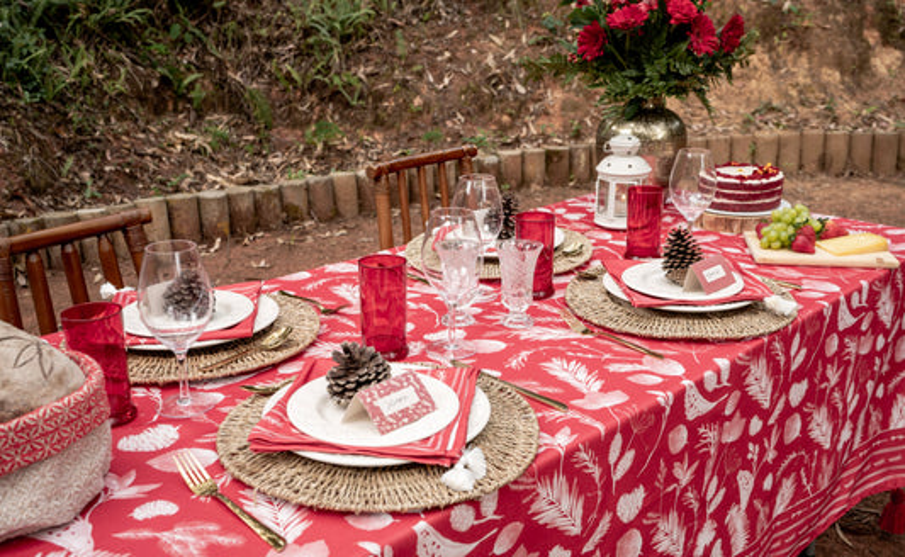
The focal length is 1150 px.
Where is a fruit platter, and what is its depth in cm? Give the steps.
Location: (815, 241)
Edge pixels: (744, 233), (897, 260)
Span in pixels = sqrt((897 - 744)^2 + (260 - 233)^2) = 155 px
Real span ≈ 28.9 cm
Distance from the camera = focal length * real span / span in pixels = 1150 * 28.9 / 155 = 214.4 cm
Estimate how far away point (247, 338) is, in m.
1.721
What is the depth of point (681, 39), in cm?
251.3
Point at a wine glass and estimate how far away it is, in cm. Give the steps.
Location: (177, 313)
Edge pixels: (168, 240), (189, 416)
Span in pixels = sqrt((189 - 168)^2 + (416 - 240)^2) = 177 px
Real span ≈ 22.3 cm
Distance from the camera = focal length * real span / span in pixels = 1150 * 22.3 / 177 = 144.9 cm
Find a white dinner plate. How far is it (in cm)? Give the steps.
Location: (369, 461)
Edge pixels: (262, 415), (489, 420)
Span in pixels = sqrt((489 - 262)^2 + (420 - 415)^2) = 227 px
Real span ≈ 27.7 cm
Distance from the camera = focal length * real span / span in pixels = 1150 * 27.7 / 227 = 140.3 cm
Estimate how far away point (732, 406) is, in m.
1.683
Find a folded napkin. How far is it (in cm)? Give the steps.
Location: (413, 450)
Edge pixels: (248, 435), (467, 420)
Span in pixels = sqrt((467 - 248)^2 + (435 - 420)^2) = 220 px
Real span ≈ 25.6 cm
Distance from the camera = focal length * real span / span in pixels = 1150 * 25.6 / 220 = 133.8 cm
